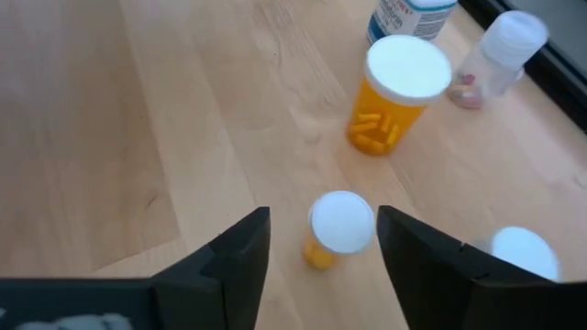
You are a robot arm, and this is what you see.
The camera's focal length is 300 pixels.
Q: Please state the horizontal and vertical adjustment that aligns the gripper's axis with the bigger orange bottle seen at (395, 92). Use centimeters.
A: 3.9 cm to the right and 3.9 cm up
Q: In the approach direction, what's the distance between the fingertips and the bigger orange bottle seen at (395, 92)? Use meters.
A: 0.052 m
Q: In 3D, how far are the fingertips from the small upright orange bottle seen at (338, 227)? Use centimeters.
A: 1.0 cm
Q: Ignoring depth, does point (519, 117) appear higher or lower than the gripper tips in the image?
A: higher
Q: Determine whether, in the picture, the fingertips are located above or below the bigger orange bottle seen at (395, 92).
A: below
